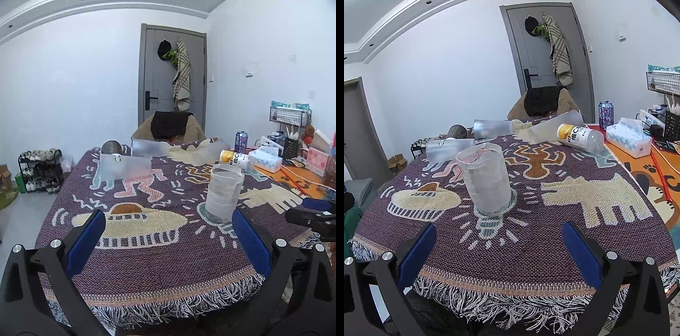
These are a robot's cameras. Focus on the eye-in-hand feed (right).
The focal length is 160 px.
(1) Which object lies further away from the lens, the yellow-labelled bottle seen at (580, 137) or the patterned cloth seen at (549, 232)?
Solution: yellow-labelled bottle
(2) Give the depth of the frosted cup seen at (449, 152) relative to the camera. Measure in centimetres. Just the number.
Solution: 47.8
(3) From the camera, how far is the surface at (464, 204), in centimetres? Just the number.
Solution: 29.2
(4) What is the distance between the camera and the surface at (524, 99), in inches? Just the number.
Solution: 45.2
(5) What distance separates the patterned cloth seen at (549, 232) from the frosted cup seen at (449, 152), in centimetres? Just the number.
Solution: 39.7
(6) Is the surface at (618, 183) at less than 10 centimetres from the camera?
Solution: no
